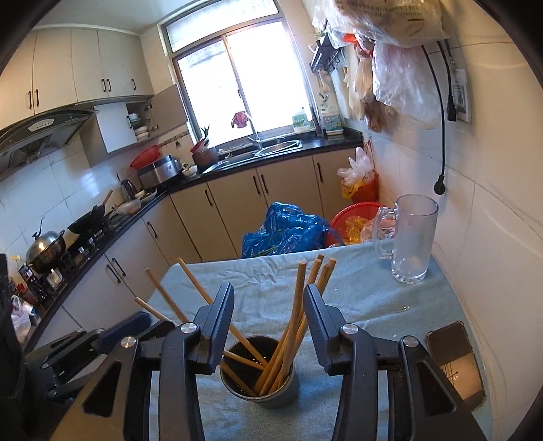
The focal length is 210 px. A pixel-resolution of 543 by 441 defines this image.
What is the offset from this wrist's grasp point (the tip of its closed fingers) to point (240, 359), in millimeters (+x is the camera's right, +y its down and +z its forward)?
(-33, 109, 79)

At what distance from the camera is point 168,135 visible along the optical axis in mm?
1717

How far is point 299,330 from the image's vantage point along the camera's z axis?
0.531ft

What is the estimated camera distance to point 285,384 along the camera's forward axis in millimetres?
171

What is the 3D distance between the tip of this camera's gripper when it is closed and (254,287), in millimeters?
318

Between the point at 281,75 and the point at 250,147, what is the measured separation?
0.74m

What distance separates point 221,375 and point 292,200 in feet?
4.15

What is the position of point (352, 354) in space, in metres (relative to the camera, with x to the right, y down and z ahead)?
(0.032, 0.046, 0.064)

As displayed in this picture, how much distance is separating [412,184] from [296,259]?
0.53 meters

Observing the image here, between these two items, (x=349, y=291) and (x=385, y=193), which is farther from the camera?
(x=385, y=193)

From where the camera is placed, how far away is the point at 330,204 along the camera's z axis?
1350mm

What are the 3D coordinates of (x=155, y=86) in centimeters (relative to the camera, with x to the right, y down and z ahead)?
(-109.1, -143.6, 143.6)

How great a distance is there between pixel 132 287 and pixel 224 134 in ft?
4.99

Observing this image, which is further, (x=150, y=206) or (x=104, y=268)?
(x=150, y=206)

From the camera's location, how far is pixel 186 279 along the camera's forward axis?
52.0 centimetres

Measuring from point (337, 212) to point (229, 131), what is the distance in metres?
1.23

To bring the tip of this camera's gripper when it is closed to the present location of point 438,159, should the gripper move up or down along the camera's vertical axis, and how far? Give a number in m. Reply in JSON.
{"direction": "up", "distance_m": 0.237}

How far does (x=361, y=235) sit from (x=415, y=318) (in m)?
0.53

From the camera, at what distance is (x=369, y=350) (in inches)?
2.47

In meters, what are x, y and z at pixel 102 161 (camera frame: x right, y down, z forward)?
(-1.415, -0.616, 1.284)

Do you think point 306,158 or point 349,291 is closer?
point 349,291

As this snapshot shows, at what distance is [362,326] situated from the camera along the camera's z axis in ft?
0.94

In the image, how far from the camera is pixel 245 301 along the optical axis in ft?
1.34

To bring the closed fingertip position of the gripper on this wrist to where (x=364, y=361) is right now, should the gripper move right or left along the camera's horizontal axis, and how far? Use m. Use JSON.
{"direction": "right", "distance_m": 0.033}

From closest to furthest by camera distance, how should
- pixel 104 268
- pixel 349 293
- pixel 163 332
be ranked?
pixel 163 332
pixel 349 293
pixel 104 268

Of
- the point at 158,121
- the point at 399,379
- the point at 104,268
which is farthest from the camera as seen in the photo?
the point at 158,121

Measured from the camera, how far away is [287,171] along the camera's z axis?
1275 mm
